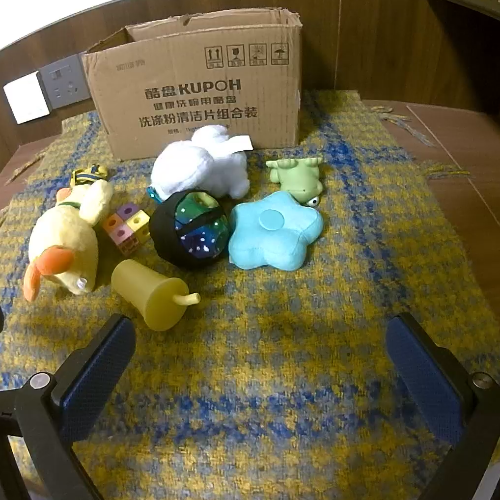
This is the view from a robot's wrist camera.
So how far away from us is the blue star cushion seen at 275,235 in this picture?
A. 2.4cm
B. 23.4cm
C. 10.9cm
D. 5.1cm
B. 23.4cm
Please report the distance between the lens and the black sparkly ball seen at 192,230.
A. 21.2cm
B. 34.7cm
A. 21.2cm
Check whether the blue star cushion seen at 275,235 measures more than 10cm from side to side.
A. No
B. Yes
A. No
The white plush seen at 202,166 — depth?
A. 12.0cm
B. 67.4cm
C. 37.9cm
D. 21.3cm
D. 21.3cm
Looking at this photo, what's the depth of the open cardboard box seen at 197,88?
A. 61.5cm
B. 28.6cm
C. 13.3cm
B. 28.6cm
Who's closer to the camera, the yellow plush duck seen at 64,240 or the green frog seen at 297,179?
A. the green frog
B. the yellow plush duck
B. the yellow plush duck
